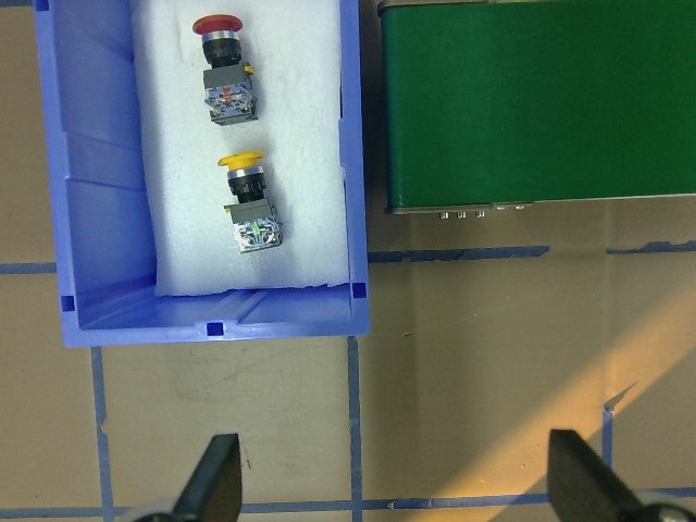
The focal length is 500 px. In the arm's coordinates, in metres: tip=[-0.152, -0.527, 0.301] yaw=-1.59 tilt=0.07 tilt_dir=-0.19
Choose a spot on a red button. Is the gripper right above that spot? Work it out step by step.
Red button: pixel (222, 64)
Going straight down, the gripper lands at: (363, 310)
Offset right in the picture ≈ -0.109 m
Offset up in the picture ≈ 0.207 m
Picture right, in the arm's axes = (cos(yaw), sin(yaw)) = (cos(-1.59), sin(-1.59)) = (-0.019, -1.000)
Picture up, in the arm's axes = (-sin(yaw), cos(yaw)) = (1.000, -0.019)
Move = offset right · picture right + offset up · picture up = -0.109 · (-0.019, -1.000) + 0.207 · (1.000, -0.019) = (0.209, 0.105) m
Target = tip + move = (-0.152, -0.527) + (0.209, 0.105) = (0.057, -0.422) m
Distance to move = √(0.209² + 0.105²) = 0.234 m
Lined up (within 0.02 m)? 0.234 ≥ 0.02, so no
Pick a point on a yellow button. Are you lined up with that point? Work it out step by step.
Yellow button: pixel (247, 201)
Going straight down, the gripper lands at: (363, 310)
Offset right in the picture ≈ -0.094 m
Offset up in the picture ≈ 0.098 m
Picture right, in the arm's axes = (cos(yaw), sin(yaw)) = (cos(-1.59), sin(-1.59)) = (-0.019, -1.000)
Picture up, in the arm's axes = (-sin(yaw), cos(yaw)) = (1.000, -0.019)
Move = offset right · picture right + offset up · picture up = -0.094 · (-0.019, -1.000) + 0.098 · (1.000, -0.019) = (0.100, 0.092) m
Target = tip + move = (-0.152, -0.527) + (0.100, 0.092) = (-0.052, -0.435) m
Distance to move = √(0.100² + 0.092²) = 0.136 m
Lined up (within 0.02 m)? 0.136 ≥ 0.02, so no
